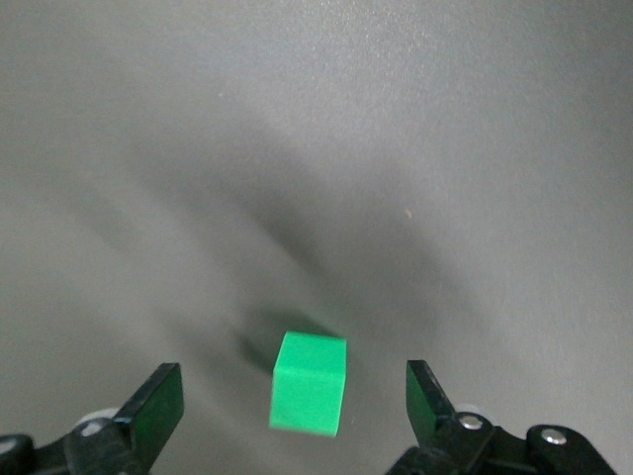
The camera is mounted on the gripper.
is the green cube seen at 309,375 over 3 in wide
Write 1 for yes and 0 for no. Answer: 0
